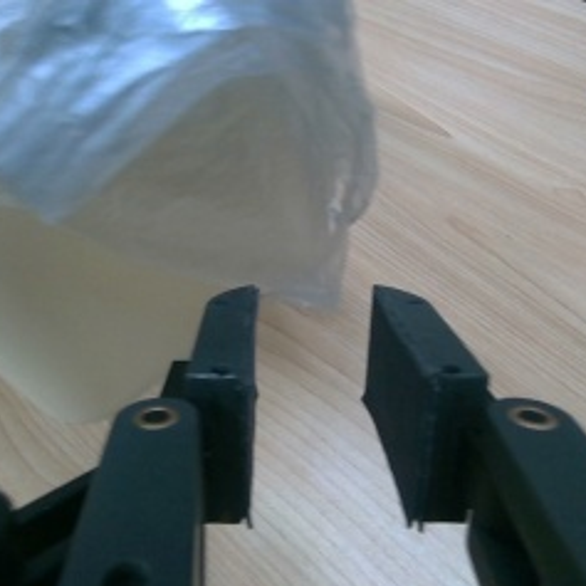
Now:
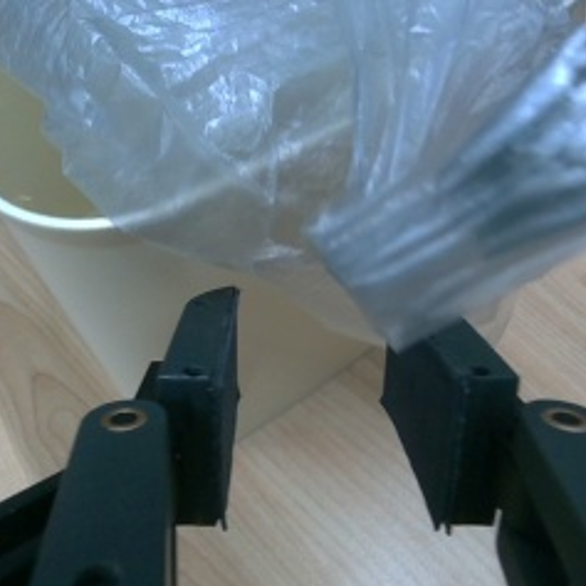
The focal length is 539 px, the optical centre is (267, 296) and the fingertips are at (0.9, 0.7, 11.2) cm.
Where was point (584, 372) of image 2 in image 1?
[450, 303]
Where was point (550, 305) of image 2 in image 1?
[420, 247]
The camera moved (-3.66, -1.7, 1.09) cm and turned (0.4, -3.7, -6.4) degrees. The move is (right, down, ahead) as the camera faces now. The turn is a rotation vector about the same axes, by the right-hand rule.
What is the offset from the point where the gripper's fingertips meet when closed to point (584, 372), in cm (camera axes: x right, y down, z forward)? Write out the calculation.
In image 1: (450, 303)
Lens distortion: small
Without the rotation = (450, 303) rotated by (-0.4, 3.7, 6.4) degrees = (488, 330)
Disparity in x = 488 - 584 = -96 px
Pixels from centre = 488 - 267 = 221 px
Depth = (focal length * move right - pixels from centre * move ahead) / disparity = (539 * (-3.66) - 221 * 1.09) / (-96) = (-1972.74 - 240.89) / (-96) = -2213.63 / (-96) = 23.1 cm
Right of the camera = (x - centre x) * depth / focal length = (584 - 267) * 23.1 / 539 = 13.6 cm
Down from the camera = (y - centre y) * depth / focal length = (372 - 296) * 23.1 / 539 = 3.3 cm
Offset = (right, down, depth) - fingertips = (13.6, 3.3, 23.1) - (0.9, 0.7, 11.2) = (12.7, 2.6, 11.9) cm
Is that point where the fingertips would close? no
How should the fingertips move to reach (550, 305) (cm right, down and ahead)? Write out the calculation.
In image 1: (420, 247)
Lens distortion: small
Without the rotation = (420, 247) rotated by (-0.4, 3.7, 6.4) degrees = (463, 269)
Disparity in x = 463 - 550 = -87 px
Pixels from centre = 463 - 267 = 196 px
Depth = (focal length * move right - pixels from centre * move ahead) / disparity = (539 * (-3.66) - 196 * 1.09) / (-87) = (-1972.74 - 213.64) / (-87) = -2186.38 / (-87) = 25.1 cm
Right of the camera = (x - centre x) * depth / focal length = (550 - 267) * 25.1 / 539 = 13.2 cm
Down from the camera = (y - centre y) * depth / focal length = (305 - 296) * 25.1 / 539 = 0.4 cm
Offset = (right, down, depth) - fingertips = (13.2, 0.4, 25.1) - (0.9, 0.7, 11.2) = (12.3, -0.3, 13.9) cm
Is that point where the fingertips would close? no
